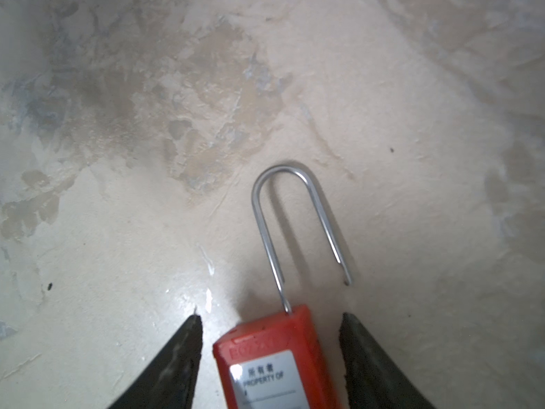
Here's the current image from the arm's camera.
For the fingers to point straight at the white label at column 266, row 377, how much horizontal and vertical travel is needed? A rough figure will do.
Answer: 0 cm to the left and 1 cm down, then it's aligned.
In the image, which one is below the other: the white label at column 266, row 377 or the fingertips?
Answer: In the image, the white label at column 266, row 377 is below the fingertips.
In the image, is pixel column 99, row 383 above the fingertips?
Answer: No.
